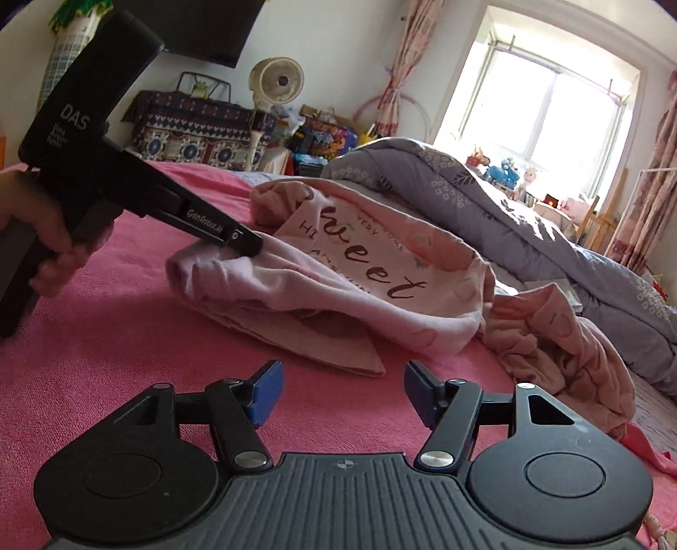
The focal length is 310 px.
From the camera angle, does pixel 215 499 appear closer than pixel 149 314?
Yes

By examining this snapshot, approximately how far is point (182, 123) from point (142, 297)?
1349mm

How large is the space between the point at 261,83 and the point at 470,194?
1080 millimetres

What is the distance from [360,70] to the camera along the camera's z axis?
2193 mm

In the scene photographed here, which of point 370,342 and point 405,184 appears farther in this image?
point 405,184

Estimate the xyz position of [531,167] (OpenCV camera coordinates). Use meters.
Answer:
(1.745, -1.169, 2.434)

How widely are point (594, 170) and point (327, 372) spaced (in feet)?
10.468

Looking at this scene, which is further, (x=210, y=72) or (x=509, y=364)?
(x=210, y=72)

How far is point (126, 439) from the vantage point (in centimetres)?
5.3

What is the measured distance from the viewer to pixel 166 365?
0.520ft

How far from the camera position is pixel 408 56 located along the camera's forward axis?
6.573 ft

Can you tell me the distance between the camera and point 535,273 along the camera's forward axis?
2.540 ft

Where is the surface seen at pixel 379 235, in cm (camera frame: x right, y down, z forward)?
(4.3, -7.3, 39.9)

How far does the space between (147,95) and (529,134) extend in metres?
3.037

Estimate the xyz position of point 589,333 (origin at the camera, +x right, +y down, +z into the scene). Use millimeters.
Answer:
(302, 51, 305)

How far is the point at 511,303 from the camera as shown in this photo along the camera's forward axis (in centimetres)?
37.2

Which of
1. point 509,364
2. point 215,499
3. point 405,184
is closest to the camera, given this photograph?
point 215,499

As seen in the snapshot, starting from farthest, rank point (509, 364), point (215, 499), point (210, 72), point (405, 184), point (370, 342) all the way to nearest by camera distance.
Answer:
1. point (210, 72)
2. point (405, 184)
3. point (509, 364)
4. point (370, 342)
5. point (215, 499)

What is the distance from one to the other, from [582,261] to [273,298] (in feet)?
3.021

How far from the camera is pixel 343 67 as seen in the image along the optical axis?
6.686ft

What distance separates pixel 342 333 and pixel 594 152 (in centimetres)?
321.1

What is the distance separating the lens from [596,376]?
289 mm

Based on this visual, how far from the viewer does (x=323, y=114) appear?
2001 millimetres
